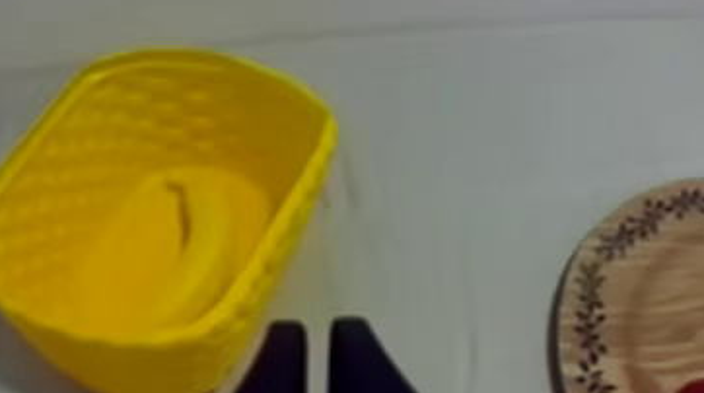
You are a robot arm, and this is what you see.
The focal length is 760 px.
Camera-wise, the yellow basket at pixel <133, 355> or the banana at pixel <207, 248>, which is closer? Reply in plain English.
=> The yellow basket, by the look of it.
How far is pixel <489, 51> from me, looking through this camera? Reply in plain English.
=> It's 28 inches away.
Straight-line distance, the banana at pixel <207, 248> to the yellow basket at pixel <133, 355>? Reply in plain English.
=> I'd say 6 inches.
Say how far pixel <255, 142> is from pixel <475, 374>. Reply in plain English.
=> The distance is about 9 inches.
From the camera, how far is pixel <331, 43>? Reply in plain English.
=> Close to 28 inches.
